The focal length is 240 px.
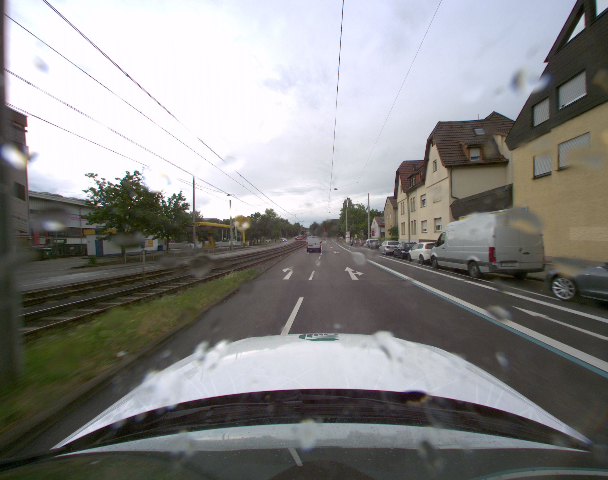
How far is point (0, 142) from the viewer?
8.67 ft

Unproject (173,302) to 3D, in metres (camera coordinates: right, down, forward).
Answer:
(-2.97, 1.43, 5.70)

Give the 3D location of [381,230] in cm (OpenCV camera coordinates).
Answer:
(2551, -316, 7829)

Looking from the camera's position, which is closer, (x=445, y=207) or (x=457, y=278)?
(x=457, y=278)

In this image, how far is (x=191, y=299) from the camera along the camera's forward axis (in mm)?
5886

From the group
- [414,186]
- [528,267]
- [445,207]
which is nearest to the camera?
[528,267]

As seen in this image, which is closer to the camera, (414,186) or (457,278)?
(457,278)

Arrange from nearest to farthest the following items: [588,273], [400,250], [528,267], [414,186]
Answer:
[588,273] < [528,267] < [400,250] < [414,186]

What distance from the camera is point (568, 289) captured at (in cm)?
590

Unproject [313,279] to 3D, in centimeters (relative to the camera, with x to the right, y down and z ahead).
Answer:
(41, 158, 979)

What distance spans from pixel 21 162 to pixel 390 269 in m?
13.1

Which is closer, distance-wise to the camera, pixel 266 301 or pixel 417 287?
pixel 266 301

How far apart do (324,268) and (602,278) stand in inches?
411

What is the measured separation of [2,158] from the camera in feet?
8.58

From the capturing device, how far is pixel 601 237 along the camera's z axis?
9.51m

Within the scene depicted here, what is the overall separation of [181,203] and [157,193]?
5.04 metres

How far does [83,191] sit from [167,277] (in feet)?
61.5

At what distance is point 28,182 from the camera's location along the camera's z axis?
2932 cm

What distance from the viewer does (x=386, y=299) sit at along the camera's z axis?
635cm

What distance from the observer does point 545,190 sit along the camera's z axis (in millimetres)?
12402

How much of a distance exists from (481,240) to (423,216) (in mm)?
21867

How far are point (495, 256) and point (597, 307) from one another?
362cm

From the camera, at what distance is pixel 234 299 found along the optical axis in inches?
262
